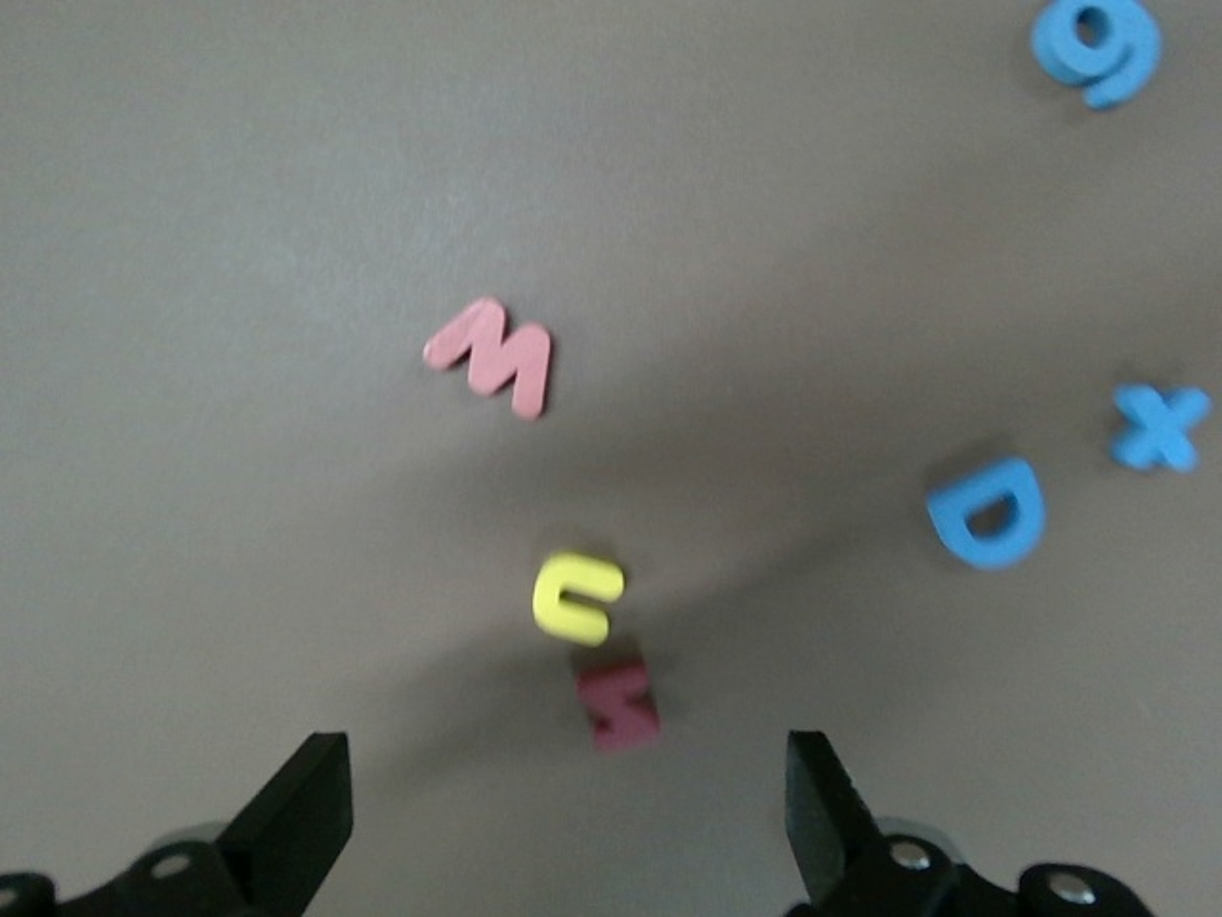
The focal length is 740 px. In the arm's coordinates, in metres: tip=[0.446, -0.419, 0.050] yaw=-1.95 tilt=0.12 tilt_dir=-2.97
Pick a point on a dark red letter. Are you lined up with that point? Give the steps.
Dark red letter: at (617, 700)
Where the gripper would land: (569, 635)
Offset right in the image: about 0.014 m
Offset up in the image: about -0.019 m
Image right, in the arm's axes = (cos(yaw), sin(yaw)) = (cos(-1.95), sin(-1.95)) = (-0.370, -0.929)
Image up, in the arm's axes = (-sin(yaw), cos(yaw)) = (0.929, -0.370)
Move = offset right * image right + offset up * image up = 0.014 * (-0.370, -0.929) + (-0.019) * (0.929, -0.370) = (-0.023, -0.006) m
Goal = tip + move = (0.446, -0.419) + (-0.023, -0.006) = (0.423, -0.425) m
Distance to move = sqrt((-0.023)^2 + (-0.006)^2) = 0.024 m
Lined up (within 0.02 m)? 0.024 >= 0.02, so no
